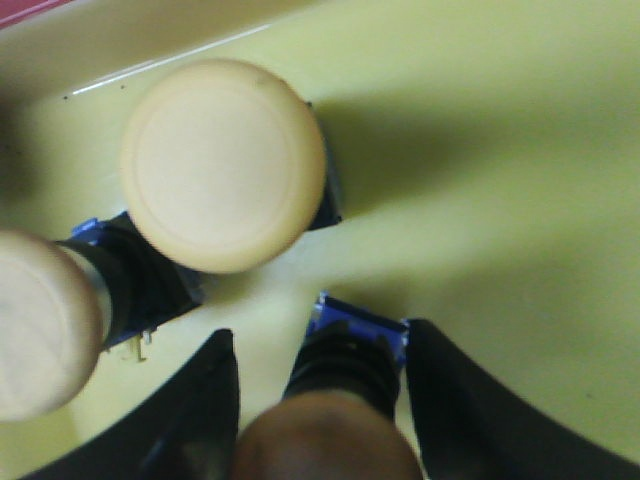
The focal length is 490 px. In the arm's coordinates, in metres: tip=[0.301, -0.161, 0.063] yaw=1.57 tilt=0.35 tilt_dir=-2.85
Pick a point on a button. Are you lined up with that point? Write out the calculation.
Button: at (330, 435)
Going straight down, the gripper lands at: (329, 363)
Offset right in the picture ≈ 0.003 m
Offset up in the picture ≈ 0.000 m
Picture right, in the arm's axes = (cos(yaw), sin(yaw)) = (cos(1.57), sin(1.57)) = (0.001, 1.000)
Picture up, in the arm's axes = (-sin(yaw), cos(yaw)) = (-1.000, 0.001)
Move = offset right × picture right + offset up × picture up = 0.003 × (0.001, 1.000) + 0.000 × (-1.000, 0.001) = (0.000, 0.003) m
Goal = tip + move = (0.301, -0.161) + (0.000, 0.003) = (0.301, -0.158) m
Distance to move = √(0.000² + 0.003²) = 0.003 m
Lined up (within 0.02 m)? 0.003 < 0.02, so yes
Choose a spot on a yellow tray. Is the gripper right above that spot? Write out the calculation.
Yellow tray: at (500, 150)
Going straight down, the gripper lands at: (329, 363)
Offset right in the picture ≈ 0.051 m
Offset up in the picture ≈ 0.055 m
Picture right, in the arm's axes = (cos(yaw), sin(yaw)) = (cos(1.57), sin(1.57)) = (0.001, 1.000)
Picture up, in the arm's axes = (-sin(yaw), cos(yaw)) = (-1.000, 0.001)
Move = offset right × picture right + offset up × picture up = 0.051 × (0.001, 1.000) + 0.055 × (-1.000, 0.001) = (-0.055, 0.051) m
Goal = tip + move = (0.301, -0.161) + (-0.055, 0.051) = (0.246, -0.110) m
Distance to move = √((-0.055)² + 0.051²) = 0.075 m
Lined up (within 0.02 m)? 0.075 ≥ 0.02, so no
